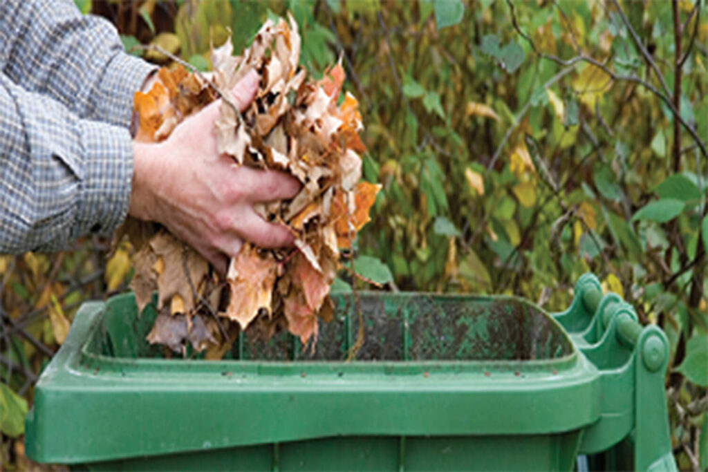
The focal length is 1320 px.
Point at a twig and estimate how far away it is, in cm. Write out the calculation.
Position in the image: (196, 72)
Endpoints: (136, 45), (242, 117)
Size in the image = √((242 - 136)² + (117 - 45)²) = 128 px
Real size ≈ 12.9 cm
Distance from the camera = focal length × real size / size in the image = 1320 × 12.9 / 128 = 133.0 cm
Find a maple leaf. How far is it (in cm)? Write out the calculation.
Position in the image: (249, 284)
Endpoints: (242, 327), (257, 247)
Size in the image = √((257 - 242)² + (327 - 247)²) = 81 px
Real size ≈ 8.4 cm
Distance from the camera = focal length × real size / size in the image = 1320 × 8.4 / 81 = 136.9 cm
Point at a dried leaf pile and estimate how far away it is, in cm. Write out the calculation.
Position in the image: (258, 142)
Endpoints: (218, 356), (294, 23)
Size in the image = √((294 - 218)² + (356 - 23)²) = 342 px
Real size ≈ 35.8 cm
Distance from the camera = focal length × real size / size in the image = 1320 × 35.8 / 342 = 138.2 cm
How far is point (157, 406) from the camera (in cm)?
122.9
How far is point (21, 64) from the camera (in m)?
1.535
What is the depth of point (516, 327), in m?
1.615
